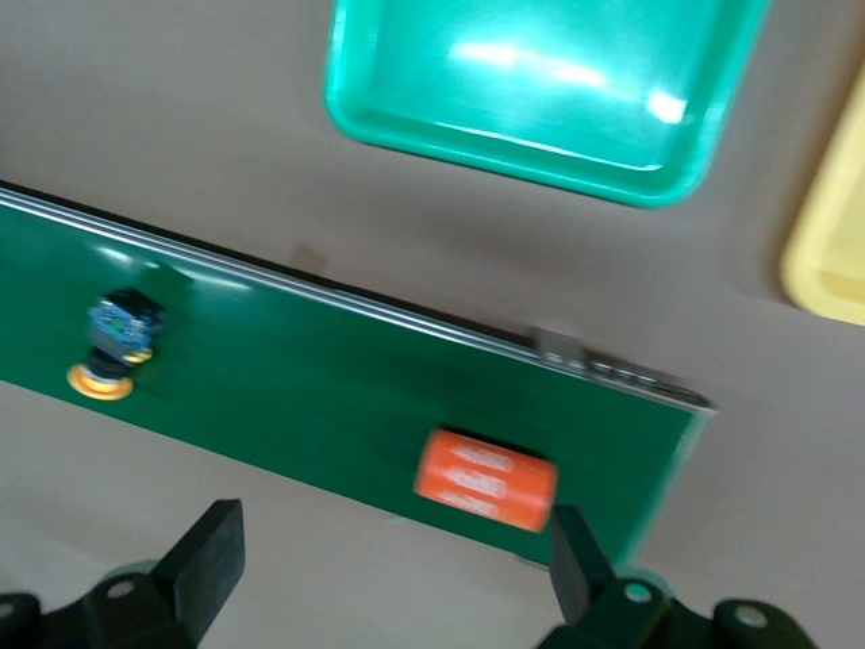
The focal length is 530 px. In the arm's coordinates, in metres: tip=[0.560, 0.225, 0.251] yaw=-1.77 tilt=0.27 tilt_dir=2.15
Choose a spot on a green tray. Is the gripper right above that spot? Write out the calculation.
Green tray: at (599, 98)
Where the gripper would land: (480, 307)
Error right in the picture ≈ 0.077 m
Error up in the picture ≈ 0.146 m
Picture right, in the arm's axes = (cos(yaw), sin(yaw)) = (cos(-1.77), sin(-1.77)) = (-0.198, -0.980)
Picture up, in the arm's axes = (-sin(yaw), cos(yaw)) = (0.980, -0.198)
Move = error right × picture right + error up × picture up = 0.077 × (-0.198, -0.980) + 0.146 × (0.980, -0.198) = (0.128, -0.104) m
Goal = tip + move = (0.560, 0.225) + (0.128, -0.104) = (0.688, 0.121) m
Distance to move = √(0.128² + (-0.104)²) = 0.165 m
Lined up (within 0.02 m)? 0.165 ≥ 0.02, so no
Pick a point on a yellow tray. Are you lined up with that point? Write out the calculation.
Yellow tray: at (825, 256)
Where the gripper would land: (480, 307)
Error right in the picture ≈ 0.230 m
Error up in the picture ≈ 0.044 m
Picture right, in the arm's axes = (cos(yaw), sin(yaw)) = (cos(-1.77), sin(-1.77)) = (-0.198, -0.980)
Picture up, in the arm's axes = (-sin(yaw), cos(yaw)) = (0.980, -0.198)
Move = error right × picture right + error up × picture up = 0.230 × (-0.198, -0.980) + 0.044 × (0.980, -0.198) = (-0.002, -0.234) m
Goal = tip + move = (0.560, 0.225) + (-0.002, -0.234) = (0.558, -0.009) m
Distance to move = √((-0.002)² + (-0.234)²) = 0.234 m
Lined up (within 0.02 m)? 0.234 ≥ 0.02, so no
